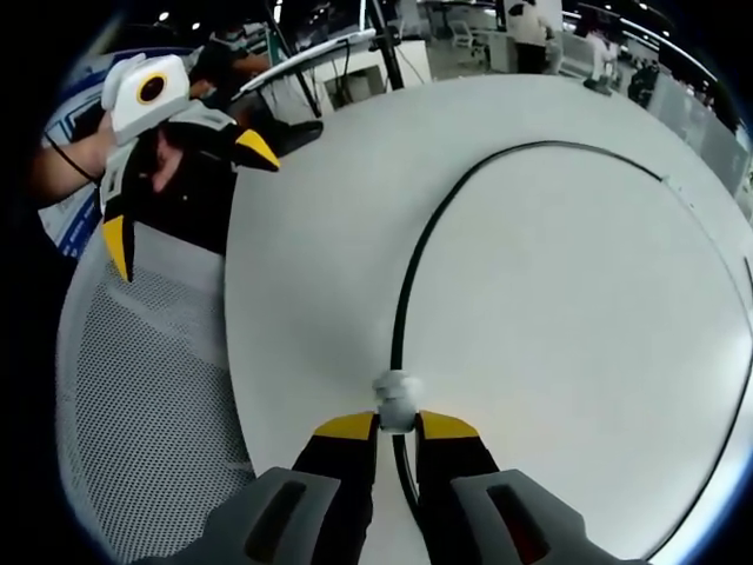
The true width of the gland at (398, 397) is 2.0 centimetres.
